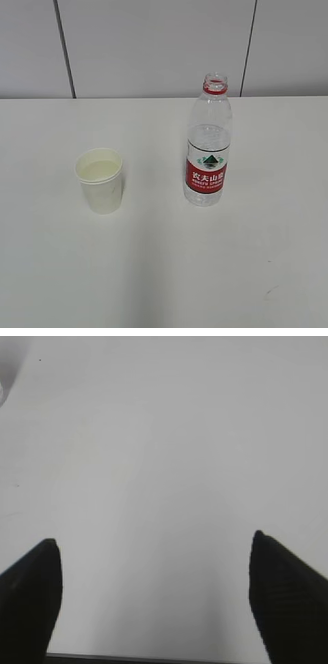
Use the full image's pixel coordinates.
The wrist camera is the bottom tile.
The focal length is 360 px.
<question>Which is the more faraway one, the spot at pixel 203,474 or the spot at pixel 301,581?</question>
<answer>spot at pixel 203,474</answer>
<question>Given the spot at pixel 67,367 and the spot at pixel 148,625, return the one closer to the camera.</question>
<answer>spot at pixel 148,625</answer>
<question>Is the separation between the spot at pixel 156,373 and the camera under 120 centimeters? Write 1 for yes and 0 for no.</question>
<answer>1</answer>
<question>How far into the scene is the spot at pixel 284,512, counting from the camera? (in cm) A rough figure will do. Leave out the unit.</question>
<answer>38</answer>
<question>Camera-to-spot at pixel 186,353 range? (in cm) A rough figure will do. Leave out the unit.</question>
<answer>52</answer>
